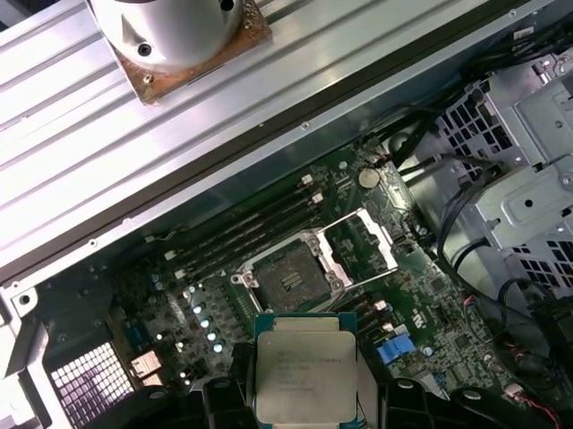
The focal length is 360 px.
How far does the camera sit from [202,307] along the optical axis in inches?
13.33

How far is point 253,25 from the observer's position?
0.371 meters

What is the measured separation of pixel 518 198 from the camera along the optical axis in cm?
26.4

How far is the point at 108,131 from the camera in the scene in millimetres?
377

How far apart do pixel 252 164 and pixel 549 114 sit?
0.234 m

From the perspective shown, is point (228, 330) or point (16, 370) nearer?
point (16, 370)

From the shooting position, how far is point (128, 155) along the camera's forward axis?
37.4cm

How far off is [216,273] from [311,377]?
0.211 m

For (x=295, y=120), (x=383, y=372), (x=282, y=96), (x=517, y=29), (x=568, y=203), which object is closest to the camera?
(x=383, y=372)

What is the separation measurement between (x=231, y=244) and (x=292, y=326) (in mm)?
201

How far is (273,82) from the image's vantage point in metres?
0.376

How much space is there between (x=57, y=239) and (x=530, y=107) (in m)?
0.337

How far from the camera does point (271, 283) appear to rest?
1.121 ft

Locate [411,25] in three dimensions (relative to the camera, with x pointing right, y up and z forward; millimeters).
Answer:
(134, 205, 373)

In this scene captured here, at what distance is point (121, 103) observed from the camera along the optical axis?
0.379m

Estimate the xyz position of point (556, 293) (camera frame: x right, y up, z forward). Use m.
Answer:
(0.246, -0.068, 0.317)

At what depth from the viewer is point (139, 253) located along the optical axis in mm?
326

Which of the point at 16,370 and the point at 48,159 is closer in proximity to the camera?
the point at 16,370

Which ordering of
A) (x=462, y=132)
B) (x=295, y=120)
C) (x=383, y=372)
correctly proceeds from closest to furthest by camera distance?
(x=383, y=372), (x=295, y=120), (x=462, y=132)

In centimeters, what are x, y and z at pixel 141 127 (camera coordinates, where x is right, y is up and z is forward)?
(-15.3, 9.7, 37.7)

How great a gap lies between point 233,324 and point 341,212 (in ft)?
0.492

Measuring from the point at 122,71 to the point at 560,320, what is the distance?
465mm

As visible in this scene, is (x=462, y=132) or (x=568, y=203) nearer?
(x=568, y=203)
